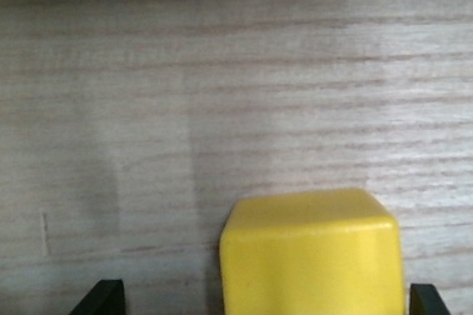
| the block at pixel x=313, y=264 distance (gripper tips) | 4.1 cm |
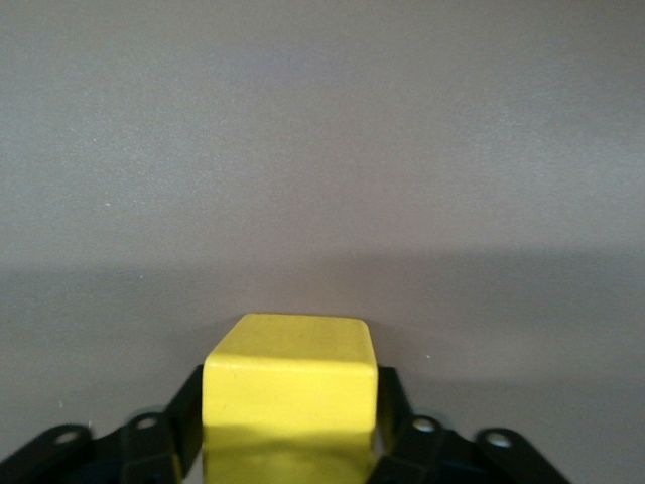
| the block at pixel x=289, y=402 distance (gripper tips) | 5.4 cm |
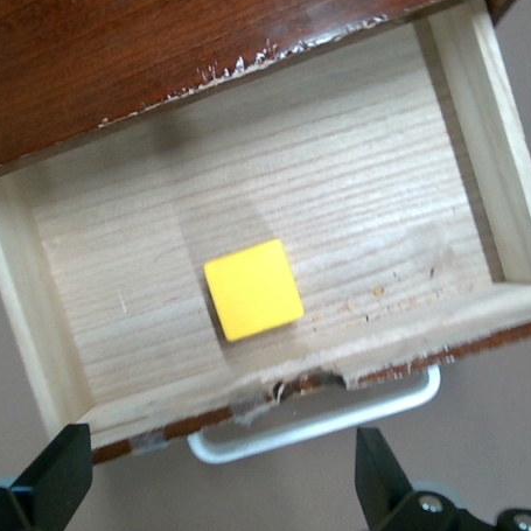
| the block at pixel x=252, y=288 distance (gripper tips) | 11.6 cm |
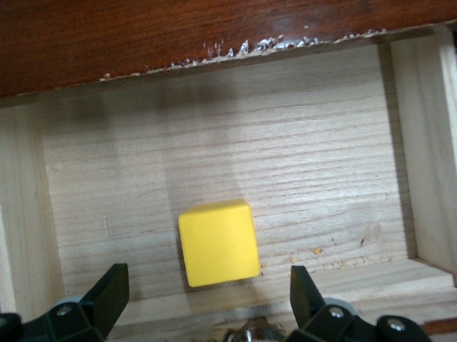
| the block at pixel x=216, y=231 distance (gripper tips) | 2.8 cm |
